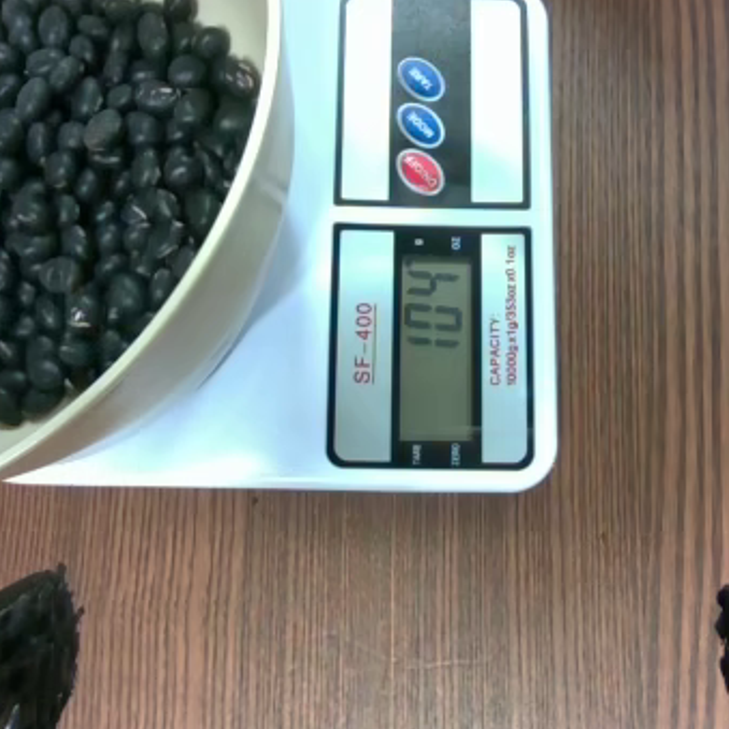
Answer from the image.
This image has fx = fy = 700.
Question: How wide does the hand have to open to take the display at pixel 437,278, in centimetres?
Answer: I'd say 2 centimetres.

